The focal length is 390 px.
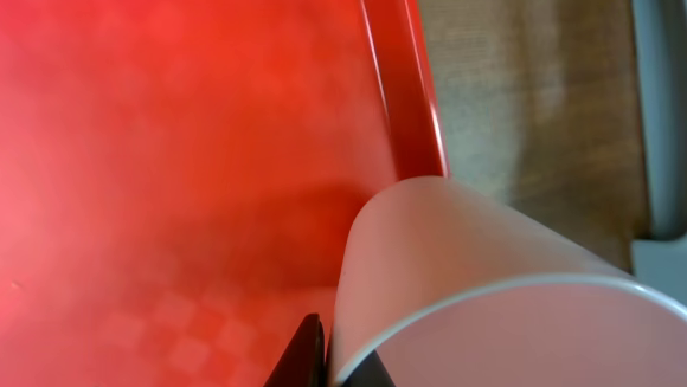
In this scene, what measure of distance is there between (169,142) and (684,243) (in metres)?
0.25

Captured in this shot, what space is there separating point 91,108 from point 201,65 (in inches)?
1.52

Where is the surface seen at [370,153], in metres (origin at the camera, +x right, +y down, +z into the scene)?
(0.011, -0.017, 0.160)

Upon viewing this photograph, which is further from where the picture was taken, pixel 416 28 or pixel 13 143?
pixel 416 28

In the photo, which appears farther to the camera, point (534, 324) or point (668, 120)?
point (668, 120)

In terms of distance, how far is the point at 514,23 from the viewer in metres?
0.19

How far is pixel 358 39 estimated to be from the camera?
15.6 cm

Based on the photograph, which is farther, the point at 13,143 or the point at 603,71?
the point at 603,71

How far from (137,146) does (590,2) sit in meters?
0.23

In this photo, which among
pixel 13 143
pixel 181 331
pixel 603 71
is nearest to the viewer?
pixel 13 143

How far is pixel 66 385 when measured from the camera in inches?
4.92

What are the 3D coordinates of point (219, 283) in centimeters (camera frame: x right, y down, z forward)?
(-4.6, 3.3, 14.1)

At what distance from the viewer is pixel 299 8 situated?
0.480 ft

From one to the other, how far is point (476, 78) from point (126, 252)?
0.16 meters

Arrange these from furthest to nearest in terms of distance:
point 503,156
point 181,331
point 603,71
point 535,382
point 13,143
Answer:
point 603,71 → point 503,156 → point 181,331 → point 13,143 → point 535,382

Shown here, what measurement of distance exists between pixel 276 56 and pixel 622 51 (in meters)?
0.19

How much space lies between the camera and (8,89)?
11.6 cm

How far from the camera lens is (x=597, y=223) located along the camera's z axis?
8.40 inches

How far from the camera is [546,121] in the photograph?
0.644ft

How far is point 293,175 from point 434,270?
0.09 m

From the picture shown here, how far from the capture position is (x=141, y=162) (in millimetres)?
130

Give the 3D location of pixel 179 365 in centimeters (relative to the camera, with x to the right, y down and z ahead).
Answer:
(-6.0, 6.3, 13.7)

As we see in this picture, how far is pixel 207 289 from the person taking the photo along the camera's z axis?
5.50 inches
